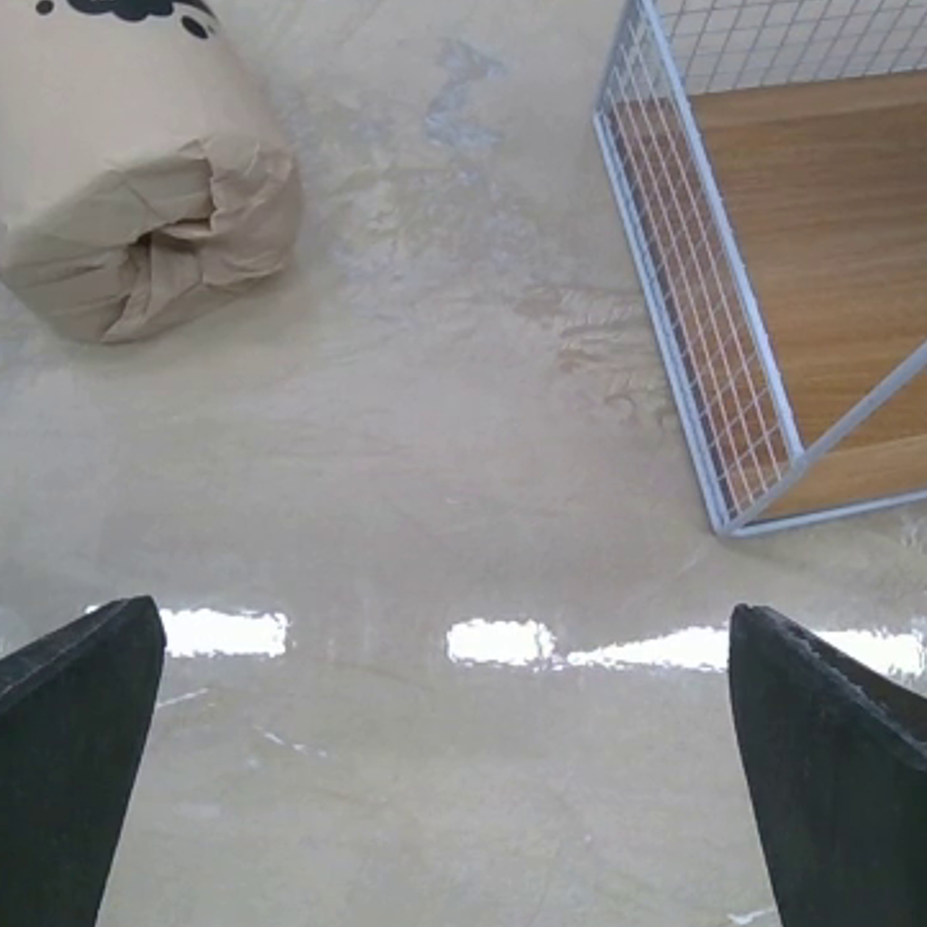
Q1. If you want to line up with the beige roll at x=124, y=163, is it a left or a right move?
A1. Left.

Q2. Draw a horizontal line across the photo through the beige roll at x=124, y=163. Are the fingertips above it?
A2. No.

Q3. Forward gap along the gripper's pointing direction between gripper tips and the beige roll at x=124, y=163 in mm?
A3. About 190 millimetres.

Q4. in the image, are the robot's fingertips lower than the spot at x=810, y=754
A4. No.

